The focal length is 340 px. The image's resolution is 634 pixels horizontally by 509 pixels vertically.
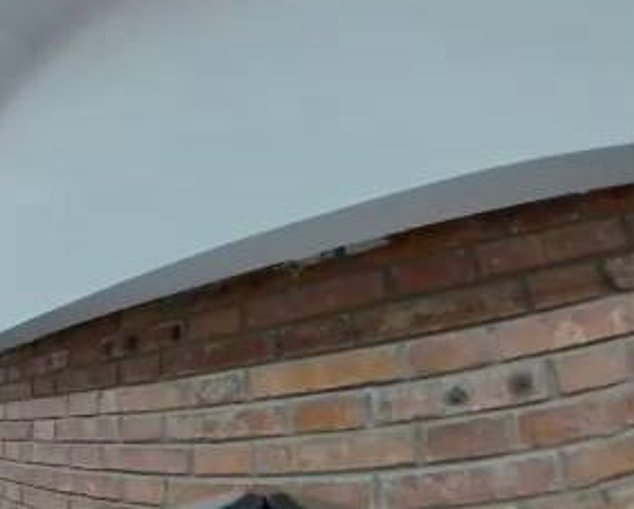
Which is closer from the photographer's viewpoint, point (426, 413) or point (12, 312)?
point (426, 413)

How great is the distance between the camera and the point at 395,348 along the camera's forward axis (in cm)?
46.2

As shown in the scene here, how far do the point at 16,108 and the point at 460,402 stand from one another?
1.868m

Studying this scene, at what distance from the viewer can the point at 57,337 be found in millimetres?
695

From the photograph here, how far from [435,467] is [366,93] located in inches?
20.20

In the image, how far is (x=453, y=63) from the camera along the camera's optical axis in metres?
0.453

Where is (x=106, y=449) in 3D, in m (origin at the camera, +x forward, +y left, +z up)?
(0.523, 0.421, -0.381)

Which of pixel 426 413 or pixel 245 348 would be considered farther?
pixel 245 348

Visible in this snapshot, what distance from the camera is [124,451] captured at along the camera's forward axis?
1.677ft

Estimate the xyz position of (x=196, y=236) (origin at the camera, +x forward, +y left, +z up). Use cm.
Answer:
(46.4, 17.0, 2.9)

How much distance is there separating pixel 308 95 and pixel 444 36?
225 millimetres

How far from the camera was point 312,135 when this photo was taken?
47.0 cm

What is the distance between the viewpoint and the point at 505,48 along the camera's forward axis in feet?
1.447

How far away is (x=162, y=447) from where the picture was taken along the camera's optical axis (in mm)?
494

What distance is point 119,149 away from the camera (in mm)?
628

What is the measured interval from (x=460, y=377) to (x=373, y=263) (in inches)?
8.21

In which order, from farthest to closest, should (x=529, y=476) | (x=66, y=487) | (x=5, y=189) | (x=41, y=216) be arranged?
(x=5, y=189) → (x=41, y=216) → (x=66, y=487) → (x=529, y=476)

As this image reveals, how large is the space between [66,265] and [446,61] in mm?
728

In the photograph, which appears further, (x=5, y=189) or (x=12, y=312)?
(x=5, y=189)

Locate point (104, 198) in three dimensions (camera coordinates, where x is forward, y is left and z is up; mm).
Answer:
(582, 402, 122)

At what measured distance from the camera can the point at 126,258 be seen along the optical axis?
1.627 feet

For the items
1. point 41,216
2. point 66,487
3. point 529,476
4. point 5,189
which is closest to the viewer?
point 529,476

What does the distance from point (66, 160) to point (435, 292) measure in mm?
869
